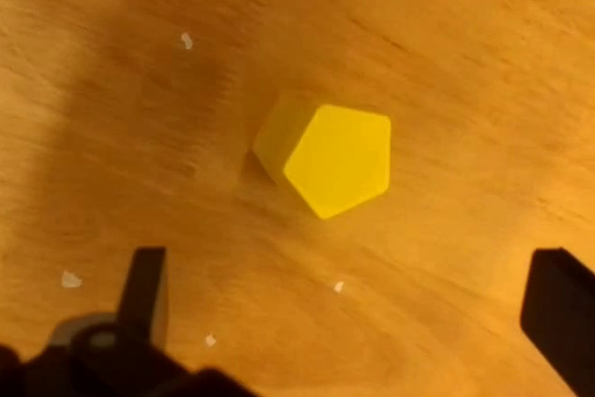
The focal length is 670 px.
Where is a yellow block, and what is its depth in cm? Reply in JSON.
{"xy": [341, 158], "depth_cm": 22.4}
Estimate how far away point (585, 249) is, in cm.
31.2
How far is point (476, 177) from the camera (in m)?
0.288
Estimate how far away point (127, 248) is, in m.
0.259
